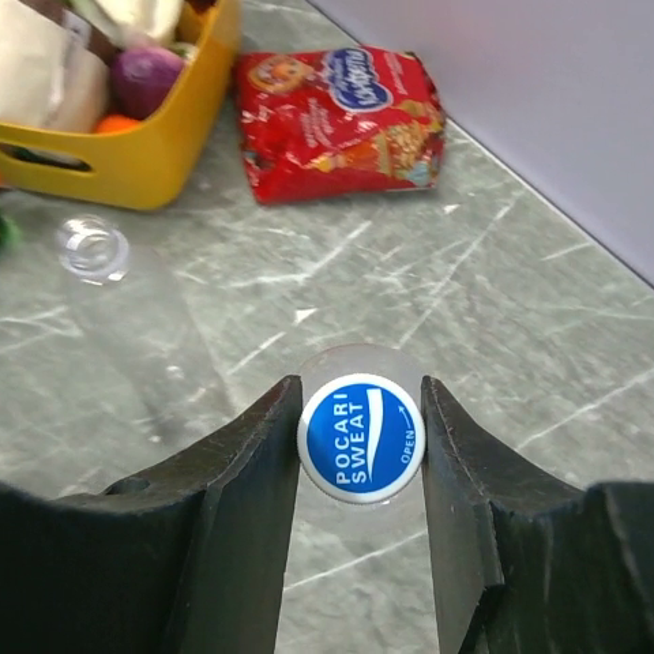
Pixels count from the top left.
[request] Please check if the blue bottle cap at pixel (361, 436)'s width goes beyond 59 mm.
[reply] No.
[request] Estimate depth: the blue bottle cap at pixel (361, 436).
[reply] About 4.7 in.
